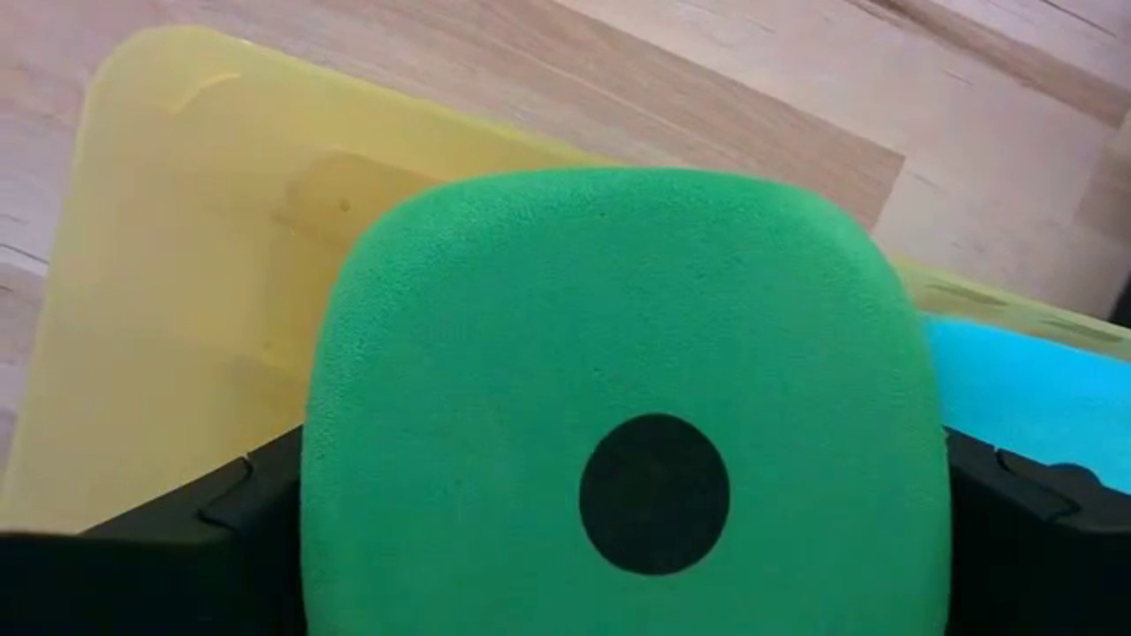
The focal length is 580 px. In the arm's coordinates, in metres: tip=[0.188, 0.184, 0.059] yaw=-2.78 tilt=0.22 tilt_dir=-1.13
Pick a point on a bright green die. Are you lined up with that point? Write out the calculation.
Bright green die: pixel (617, 407)
Going straight down, the gripper lands at: (619, 412)
Offset right in the picture: about -0.003 m
Offset up in the picture: about 0.014 m
Picture right, in the arm's axes = (cos(yaw), sin(yaw)) = (cos(-2.78), sin(-2.78)) = (-0.935, -0.354)
Picture up, in the arm's axes = (-sin(yaw), cos(yaw)) = (0.354, -0.935)
Move = offset right * picture right + offset up * picture up = -0.003 * (-0.935, -0.354) + 0.014 * (0.354, -0.935) = (0.008, -0.012) m
New position = tip + move = (0.188, 0.184) + (0.008, -0.012) = (0.196, 0.172) m
Distance to move = sqrt(0.008^2 + (-0.012)^2) = 0.014 m
Lined up (within 0.02 m)? 0.014 < 0.02, so yes
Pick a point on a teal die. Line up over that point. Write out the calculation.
Teal die: pixel (1043, 398)
Going straight down, the gripper lands at: (619, 412)
Offset right in the picture: about 0.079 m
Offset up in the picture: about 0.002 m
Picture right, in the arm's axes = (cos(yaw), sin(yaw)) = (cos(-2.78), sin(-2.78)) = (-0.935, -0.354)
Picture up, in the arm's axes = (-sin(yaw), cos(yaw)) = (0.354, -0.935)
Move = offset right * picture right + offset up * picture up = 0.079 * (-0.935, -0.354) + 0.002 * (0.354, -0.935) = (-0.073, -0.030) m
New position = tip + move = (0.188, 0.184) + (-0.073, -0.030) = (0.115, 0.154) m
Distance to move = sqrt((-0.073)^2 + (-0.030)^2) = 0.079 m
Lined up already (within 0.02 m)? 0.079 >= 0.02, so no
